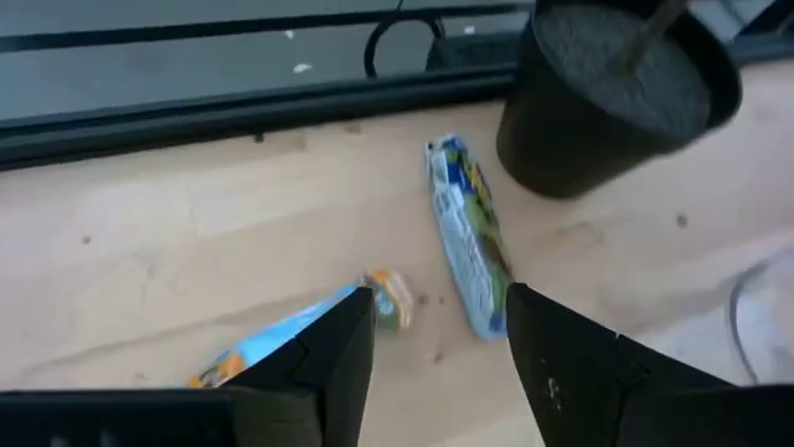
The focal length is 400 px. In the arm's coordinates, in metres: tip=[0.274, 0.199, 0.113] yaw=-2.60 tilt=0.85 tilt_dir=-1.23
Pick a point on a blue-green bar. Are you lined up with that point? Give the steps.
Blue-green bar: pixel (469, 236)
Spot straight below the gripper: (370, 365)
Gap right in the image: about 0.052 m
Gap up in the image: about 0.070 m
Image right, in the arm's axes = (cos(yaw), sin(yaw)) = (cos(-2.60), sin(-2.60)) = (-0.857, -0.516)
Image up, in the arm's axes = (-sin(yaw), cos(yaw)) = (0.516, -0.857)
Move = gap right * image right + gap up * image up = 0.052 * (-0.857, -0.516) + 0.070 * (0.516, -0.857) = (-0.008, -0.087) m
Target = tip + move = (0.274, 0.199) + (-0.008, -0.087) = (0.266, 0.112) m
Length of the move = sqrt((-0.008)^2 + (-0.087)^2) = 0.087 m
Lined up (within 0.02 m)? 0.087 >= 0.02, so no
